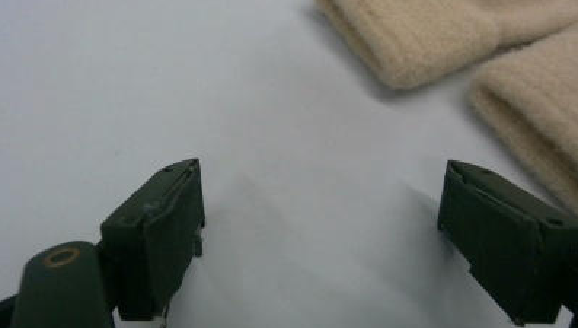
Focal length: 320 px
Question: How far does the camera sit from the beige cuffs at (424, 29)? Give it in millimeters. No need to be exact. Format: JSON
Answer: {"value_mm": 123}

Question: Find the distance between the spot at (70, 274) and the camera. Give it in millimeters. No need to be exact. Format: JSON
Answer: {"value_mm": 54}

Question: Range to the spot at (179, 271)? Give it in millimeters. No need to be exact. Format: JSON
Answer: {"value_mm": 73}

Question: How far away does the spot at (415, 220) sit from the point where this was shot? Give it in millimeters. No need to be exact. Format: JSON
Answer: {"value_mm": 103}

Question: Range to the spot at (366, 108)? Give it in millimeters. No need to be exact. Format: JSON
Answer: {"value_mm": 126}

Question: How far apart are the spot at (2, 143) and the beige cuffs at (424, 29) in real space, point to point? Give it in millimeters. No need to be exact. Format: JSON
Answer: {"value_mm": 167}

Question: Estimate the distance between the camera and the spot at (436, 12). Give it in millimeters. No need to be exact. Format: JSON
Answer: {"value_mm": 128}

